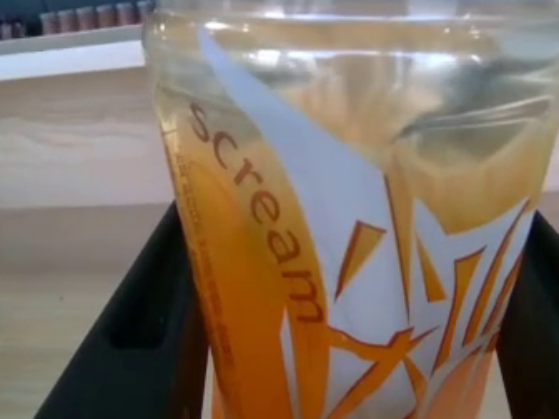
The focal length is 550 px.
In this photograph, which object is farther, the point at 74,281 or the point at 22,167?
the point at 22,167

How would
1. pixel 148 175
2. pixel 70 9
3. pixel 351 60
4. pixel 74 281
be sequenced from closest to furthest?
pixel 351 60 < pixel 74 281 < pixel 148 175 < pixel 70 9

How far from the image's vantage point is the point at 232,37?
0.067m

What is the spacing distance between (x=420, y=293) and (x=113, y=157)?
53.2cm

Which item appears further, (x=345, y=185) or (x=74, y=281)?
(x=74, y=281)

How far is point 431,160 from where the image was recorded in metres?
0.069

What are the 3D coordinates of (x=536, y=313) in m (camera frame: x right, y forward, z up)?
(0.042, 0.086, -0.017)

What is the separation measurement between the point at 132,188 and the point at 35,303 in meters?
0.180

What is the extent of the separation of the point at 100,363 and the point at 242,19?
0.166ft

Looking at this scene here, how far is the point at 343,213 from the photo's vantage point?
72 mm

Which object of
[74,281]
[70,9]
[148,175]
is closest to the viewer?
[74,281]

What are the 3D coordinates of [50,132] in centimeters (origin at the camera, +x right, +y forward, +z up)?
(-23.5, 57.2, 8.0)

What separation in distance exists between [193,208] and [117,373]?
0.082ft

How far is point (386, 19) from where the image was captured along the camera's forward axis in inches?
2.54

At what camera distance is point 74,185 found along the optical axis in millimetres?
597

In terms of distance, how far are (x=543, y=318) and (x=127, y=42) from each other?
380mm

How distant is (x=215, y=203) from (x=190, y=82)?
0.017m

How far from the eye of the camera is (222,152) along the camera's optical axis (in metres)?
0.072

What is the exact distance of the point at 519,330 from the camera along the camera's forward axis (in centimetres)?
9.2

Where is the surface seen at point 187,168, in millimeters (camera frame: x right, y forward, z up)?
(-13, 76, 6)

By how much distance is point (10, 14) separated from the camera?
213.1cm

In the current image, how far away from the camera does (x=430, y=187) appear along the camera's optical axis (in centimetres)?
7.1

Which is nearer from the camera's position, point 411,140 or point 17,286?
point 411,140
